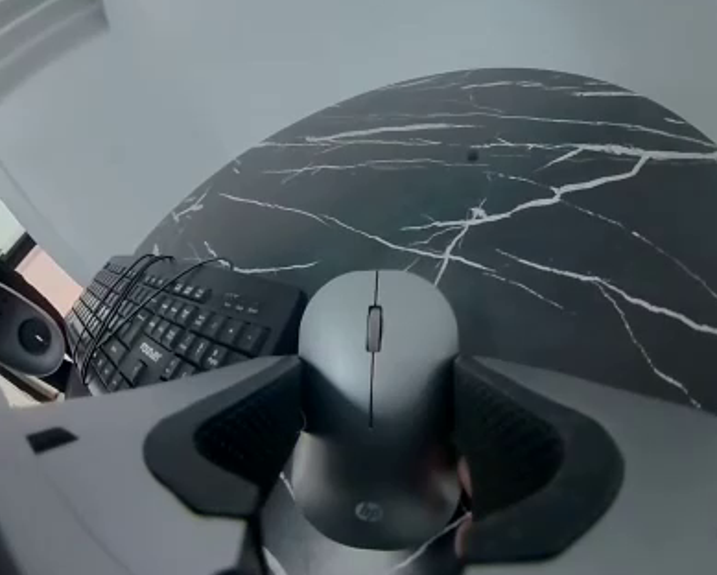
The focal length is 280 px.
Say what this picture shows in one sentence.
A grey computer mouse sits between the two jaws of a gripper, above a black marble-patterned table with a black keyboard on it.
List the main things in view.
Computer mouse, keyboard, cable, round table, gripper jaws
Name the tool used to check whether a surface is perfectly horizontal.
A spirit level
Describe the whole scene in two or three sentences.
A round black table with white marble-like veins fills much of the view against a pale grey background. A gripper with dark-tipped jaws reaches in from the bottom, with a grey HP computer mouse between them. A black keyboard with a cable lying across it is on the left, and a dark rounded object is partly visible at the left edge.
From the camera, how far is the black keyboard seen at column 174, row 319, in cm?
20.8 centimetres
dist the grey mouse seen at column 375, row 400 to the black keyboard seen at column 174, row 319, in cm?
19.2 centimetres
